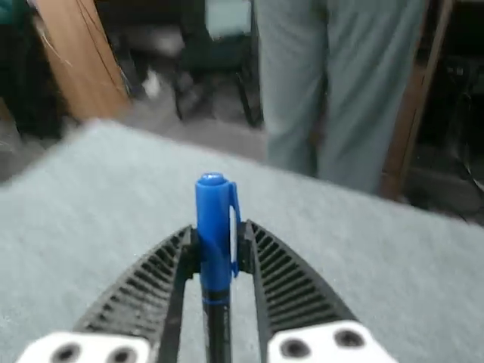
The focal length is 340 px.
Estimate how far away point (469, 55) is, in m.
1.073
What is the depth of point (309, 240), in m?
0.430
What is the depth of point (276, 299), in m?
0.091
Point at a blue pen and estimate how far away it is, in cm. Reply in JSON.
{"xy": [215, 193], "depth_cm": 12.3}
